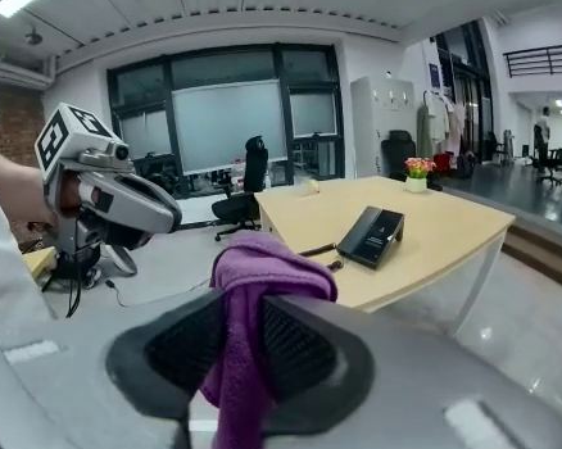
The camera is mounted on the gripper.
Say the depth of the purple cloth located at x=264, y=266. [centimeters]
10.1
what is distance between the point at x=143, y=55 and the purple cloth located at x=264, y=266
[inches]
122.6
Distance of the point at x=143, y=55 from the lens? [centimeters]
154.9
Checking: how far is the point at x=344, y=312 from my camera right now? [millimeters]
86
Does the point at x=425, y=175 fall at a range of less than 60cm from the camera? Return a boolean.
false
